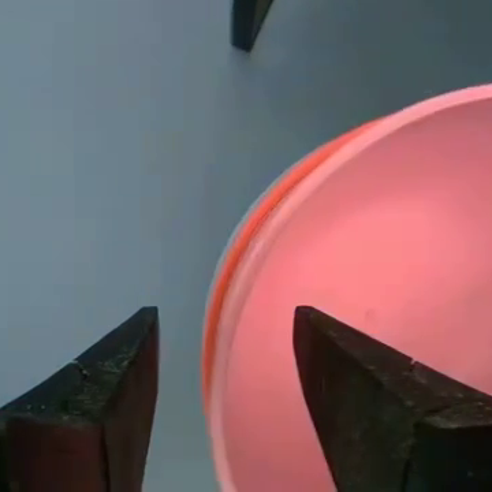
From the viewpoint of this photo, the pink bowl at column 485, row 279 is 15cm away.
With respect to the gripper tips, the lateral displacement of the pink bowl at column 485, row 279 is 9cm right.
